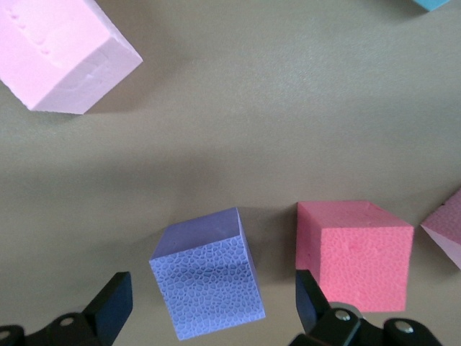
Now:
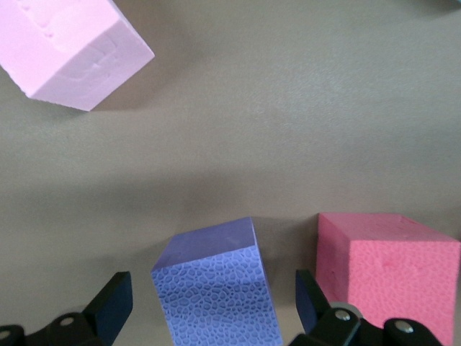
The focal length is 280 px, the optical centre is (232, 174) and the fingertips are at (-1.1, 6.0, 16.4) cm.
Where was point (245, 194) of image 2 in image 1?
[231, 187]
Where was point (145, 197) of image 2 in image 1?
[140, 192]
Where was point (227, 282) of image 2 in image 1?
[217, 267]
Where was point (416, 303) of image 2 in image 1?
[376, 278]
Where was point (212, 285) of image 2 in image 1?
[203, 270]
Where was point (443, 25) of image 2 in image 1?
[408, 29]
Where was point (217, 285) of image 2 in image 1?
[208, 270]
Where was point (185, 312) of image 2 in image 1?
[181, 293]
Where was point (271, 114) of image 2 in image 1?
[253, 113]
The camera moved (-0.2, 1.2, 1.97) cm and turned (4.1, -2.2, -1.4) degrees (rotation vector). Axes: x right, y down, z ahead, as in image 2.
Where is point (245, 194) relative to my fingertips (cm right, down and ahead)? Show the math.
In image 1: (231, 187)
Lens distortion: small
Without the rotation = (231, 187) rotated by (-4.1, 2.2, 1.4) degrees = (241, 207)
Parallax in y = 207 − 194 = 13 px
Pixels from centre = 207 − 174 = 33 px
Depth = (focal length × move down − pixels from centre × move ahead) ÷ parallax = (280 × 1.2 − 33 × 1.97) ÷ 13 = (336 − 65.01) ÷ 13 = 270.99 ÷ 13 = 20.8 cm
Right of the camera = (x − centre x) × depth ÷ focal length = (245 − 232) × 20.8 ÷ 280 = 1.0 cm
Down from the camera = (y − centre y) × depth ÷ focal length = (194 − 174) × 20.8 ÷ 280 = 1.5 cm
Offset = (right, down, depth) − fingertips = (1.0, 1.5, 20.8) − (-1.1, 6.0, 16.4) = (2.1, -4.5, 4.4) cm
Between the fingers? no
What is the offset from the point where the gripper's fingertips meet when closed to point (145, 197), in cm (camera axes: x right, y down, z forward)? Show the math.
In image 1: (140, 192)
Lens distortion: small, but the shift is too small to rely on once the turn is undone
Depth ≈ 20.6 cm
Right of the camera = (x − centre x) × depth ÷ focal length = (145 − 232) × 20.6 ÷ 280 = -6.4 cm
Down from the camera = (y − centre y) × depth ÷ focal length = (197 − 174) × 20.6 ÷ 280 = 1.7 cm
Offset = (right, down, depth) − fingertips = (-6.4, 1.7, 20.6) − (-1.1, 6.0, 16.4) = (-5.3, -4.3, 4.2) cm
Between the fingers? no
